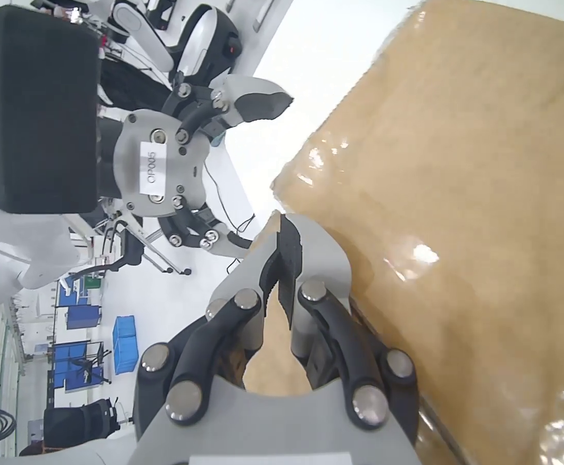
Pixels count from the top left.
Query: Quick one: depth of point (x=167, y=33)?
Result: Looks like 321.7 centimetres.
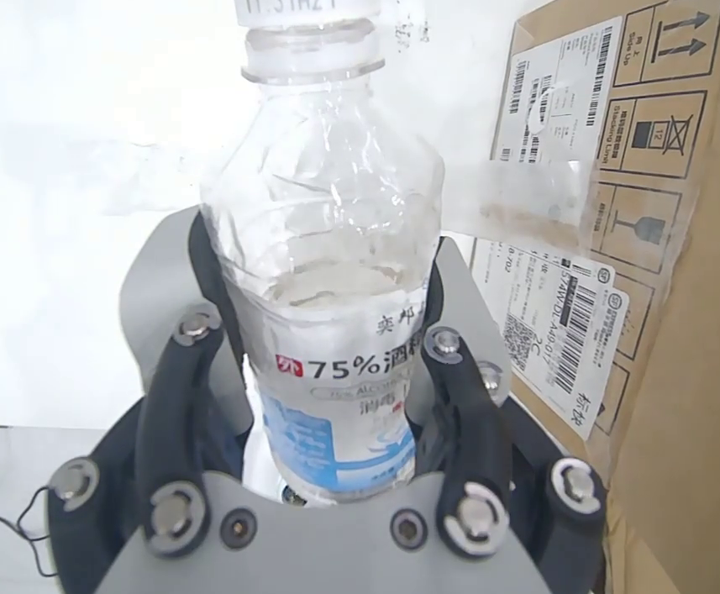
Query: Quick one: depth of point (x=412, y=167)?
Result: Looks like 9.1 centimetres.
